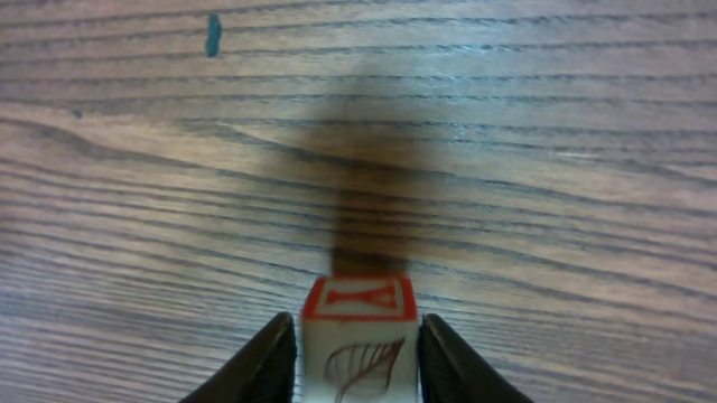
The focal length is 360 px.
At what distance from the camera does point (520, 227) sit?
117mm

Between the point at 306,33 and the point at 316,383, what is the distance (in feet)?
0.330

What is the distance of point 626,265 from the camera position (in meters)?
0.116

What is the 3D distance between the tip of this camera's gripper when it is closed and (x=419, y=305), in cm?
3.7

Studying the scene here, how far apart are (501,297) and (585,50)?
81 millimetres

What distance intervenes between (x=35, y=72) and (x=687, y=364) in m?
0.242

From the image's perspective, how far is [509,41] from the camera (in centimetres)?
10.9

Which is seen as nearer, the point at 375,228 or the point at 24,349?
the point at 375,228

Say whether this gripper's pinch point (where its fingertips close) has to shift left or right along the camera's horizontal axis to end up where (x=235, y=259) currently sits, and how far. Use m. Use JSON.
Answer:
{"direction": "left", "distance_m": 0.042}

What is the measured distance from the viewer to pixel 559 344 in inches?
4.81

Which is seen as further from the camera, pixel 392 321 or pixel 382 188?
pixel 382 188

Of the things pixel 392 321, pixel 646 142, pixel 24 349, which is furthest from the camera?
pixel 24 349

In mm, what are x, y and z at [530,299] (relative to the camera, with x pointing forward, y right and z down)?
(121, 58, 33)

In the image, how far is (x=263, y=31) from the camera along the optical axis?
0.379 ft

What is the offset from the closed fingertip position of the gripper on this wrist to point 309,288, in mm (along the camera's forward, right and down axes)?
(33, -16, -4)

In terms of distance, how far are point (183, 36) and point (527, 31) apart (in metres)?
0.108

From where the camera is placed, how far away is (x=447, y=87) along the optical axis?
0.112 m

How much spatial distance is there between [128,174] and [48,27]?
0.181 ft

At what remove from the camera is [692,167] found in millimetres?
109

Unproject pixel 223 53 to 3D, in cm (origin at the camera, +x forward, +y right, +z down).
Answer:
(11.8, -4.3, -4.8)

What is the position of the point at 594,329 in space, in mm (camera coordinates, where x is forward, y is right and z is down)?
(120, 80, 43)

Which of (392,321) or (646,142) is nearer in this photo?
(392,321)

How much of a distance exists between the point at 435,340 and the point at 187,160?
0.099 metres

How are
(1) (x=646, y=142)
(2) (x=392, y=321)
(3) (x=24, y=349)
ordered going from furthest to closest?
(3) (x=24, y=349)
(1) (x=646, y=142)
(2) (x=392, y=321)

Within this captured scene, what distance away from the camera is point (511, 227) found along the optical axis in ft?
0.385

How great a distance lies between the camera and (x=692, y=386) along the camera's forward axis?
12.0cm

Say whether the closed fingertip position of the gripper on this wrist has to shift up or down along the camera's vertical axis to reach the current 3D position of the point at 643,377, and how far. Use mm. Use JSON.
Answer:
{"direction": "down", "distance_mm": 25}
